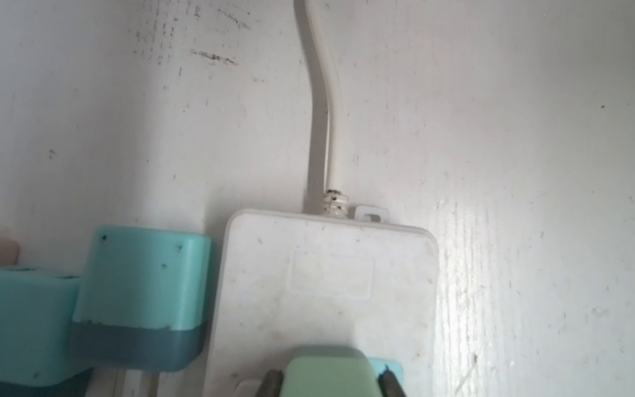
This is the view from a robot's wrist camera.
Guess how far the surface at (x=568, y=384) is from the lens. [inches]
5.4 inches

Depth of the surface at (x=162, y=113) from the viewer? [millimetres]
149 millimetres

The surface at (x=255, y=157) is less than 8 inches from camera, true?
yes

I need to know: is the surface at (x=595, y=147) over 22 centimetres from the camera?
no

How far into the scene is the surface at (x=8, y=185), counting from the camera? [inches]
5.7 inches

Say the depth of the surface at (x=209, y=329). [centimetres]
13.0 centimetres

